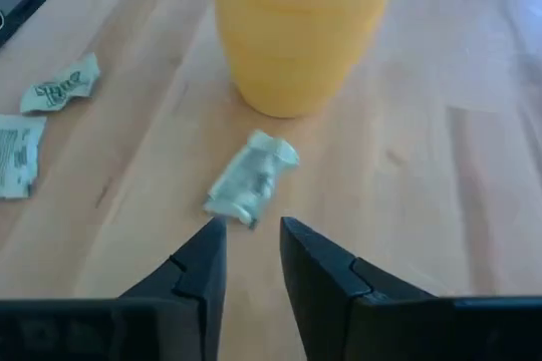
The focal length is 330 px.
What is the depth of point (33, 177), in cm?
18.0
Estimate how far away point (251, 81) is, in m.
0.180
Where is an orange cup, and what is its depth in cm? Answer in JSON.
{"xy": [296, 46], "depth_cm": 14.6}
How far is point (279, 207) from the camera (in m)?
0.169
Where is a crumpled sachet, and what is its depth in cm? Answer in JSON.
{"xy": [255, 182], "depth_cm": 17.0}
